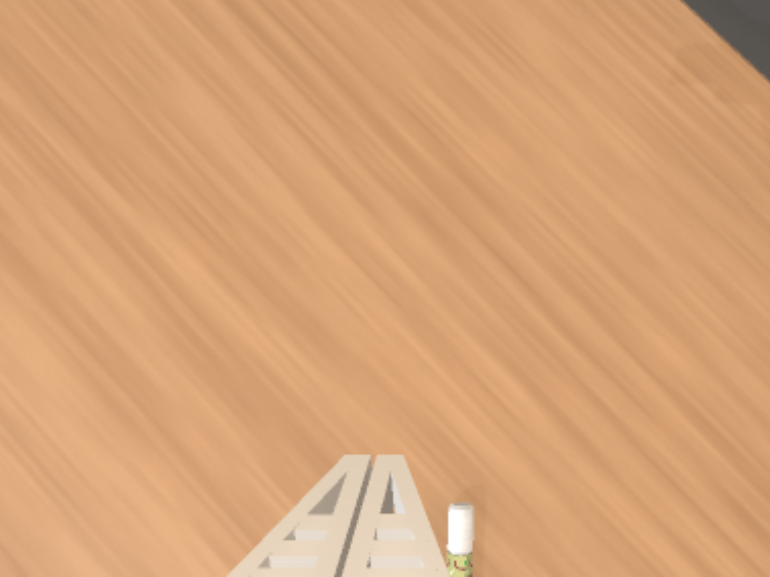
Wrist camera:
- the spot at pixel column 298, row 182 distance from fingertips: 6 inches
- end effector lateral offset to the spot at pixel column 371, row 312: 1 inch to the left
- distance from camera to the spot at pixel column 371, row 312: 11 inches
